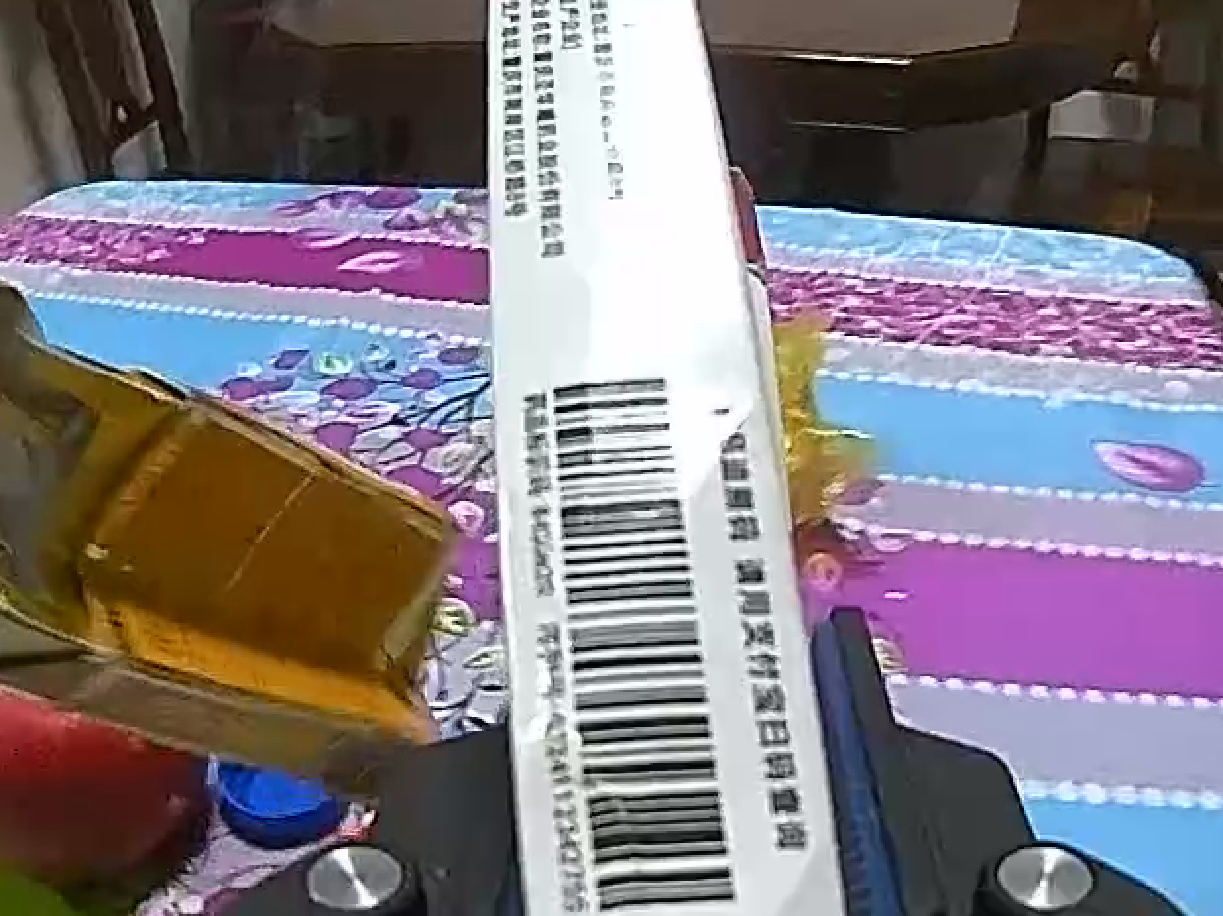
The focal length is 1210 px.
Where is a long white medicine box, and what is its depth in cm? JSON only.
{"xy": [647, 482], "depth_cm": 8.6}
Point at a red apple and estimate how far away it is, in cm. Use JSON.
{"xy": [67, 797], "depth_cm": 26.7}
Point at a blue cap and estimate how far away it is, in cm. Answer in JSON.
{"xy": [274, 806], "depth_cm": 29.8}
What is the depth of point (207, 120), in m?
2.19
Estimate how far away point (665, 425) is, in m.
0.09
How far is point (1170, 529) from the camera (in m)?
0.44
